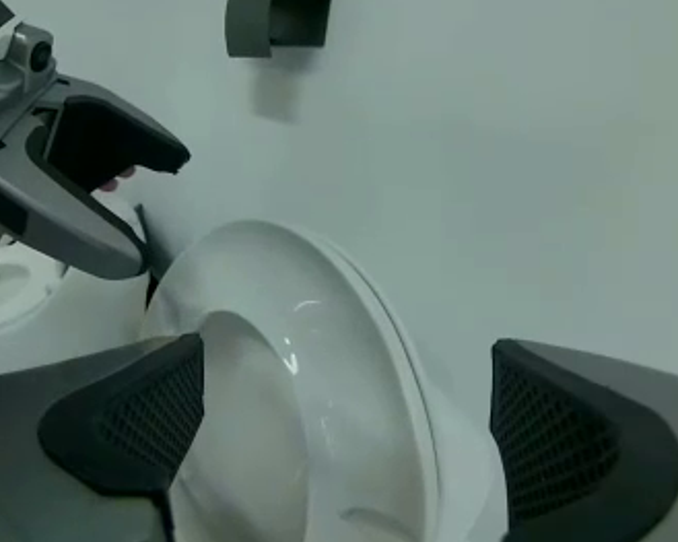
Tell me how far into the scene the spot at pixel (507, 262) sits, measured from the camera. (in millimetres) 362
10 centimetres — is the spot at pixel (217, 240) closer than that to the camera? no
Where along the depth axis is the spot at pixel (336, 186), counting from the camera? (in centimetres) 49.1
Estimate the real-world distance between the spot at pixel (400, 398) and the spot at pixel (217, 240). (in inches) 6.8
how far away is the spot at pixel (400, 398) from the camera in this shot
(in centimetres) 17.1
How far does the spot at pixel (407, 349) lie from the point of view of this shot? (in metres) 0.177
